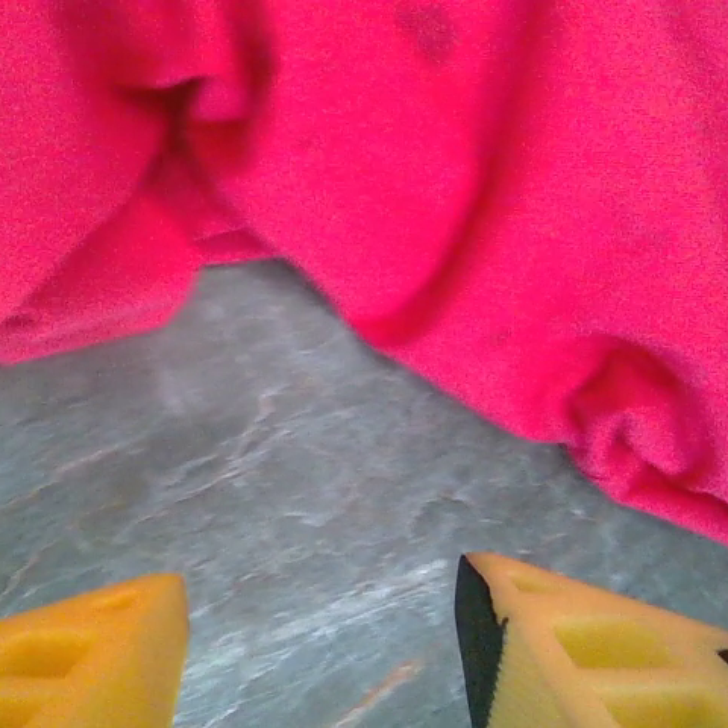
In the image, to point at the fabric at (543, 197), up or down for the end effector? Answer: Up
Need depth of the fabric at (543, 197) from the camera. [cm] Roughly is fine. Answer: 14 cm
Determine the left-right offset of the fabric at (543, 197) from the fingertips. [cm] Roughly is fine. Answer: Right 5 cm
